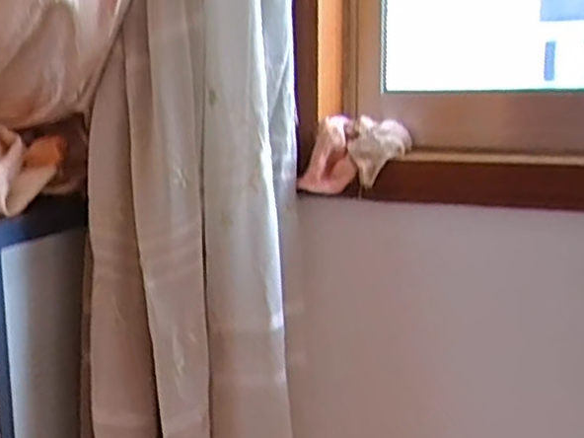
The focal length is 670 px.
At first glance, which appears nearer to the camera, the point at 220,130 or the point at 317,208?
the point at 220,130

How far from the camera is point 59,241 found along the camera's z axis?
800 mm

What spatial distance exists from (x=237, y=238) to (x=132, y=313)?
15.2 cm

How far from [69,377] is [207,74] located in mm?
424

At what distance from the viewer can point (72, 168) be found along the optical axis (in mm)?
872

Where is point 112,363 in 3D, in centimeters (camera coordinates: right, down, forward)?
(-20.9, 16.9, 77.6)

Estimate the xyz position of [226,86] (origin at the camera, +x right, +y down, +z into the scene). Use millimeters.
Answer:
(-73, -148, 745)

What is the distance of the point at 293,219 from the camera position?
83.2 centimetres

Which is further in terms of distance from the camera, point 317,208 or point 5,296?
point 317,208

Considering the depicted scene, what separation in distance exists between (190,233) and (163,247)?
1.47 inches

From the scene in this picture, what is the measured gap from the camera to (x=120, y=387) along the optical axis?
2.554ft

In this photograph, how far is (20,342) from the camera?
0.754 m

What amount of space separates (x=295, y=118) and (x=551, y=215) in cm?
31.7

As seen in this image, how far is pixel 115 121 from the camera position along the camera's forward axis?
0.757m

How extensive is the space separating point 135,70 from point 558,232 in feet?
1.697

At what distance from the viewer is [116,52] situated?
0.758 m

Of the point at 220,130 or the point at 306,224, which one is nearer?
the point at 220,130

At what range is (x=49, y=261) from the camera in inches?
31.09

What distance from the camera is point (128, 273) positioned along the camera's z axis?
0.766m

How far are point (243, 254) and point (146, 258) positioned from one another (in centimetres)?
10.8

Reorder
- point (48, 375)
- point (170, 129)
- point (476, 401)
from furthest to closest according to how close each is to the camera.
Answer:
1. point (476, 401)
2. point (48, 375)
3. point (170, 129)

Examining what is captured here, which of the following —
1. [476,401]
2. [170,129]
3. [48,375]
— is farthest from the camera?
[476,401]

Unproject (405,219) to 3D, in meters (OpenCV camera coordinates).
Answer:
(0.151, 0.001, 0.888)
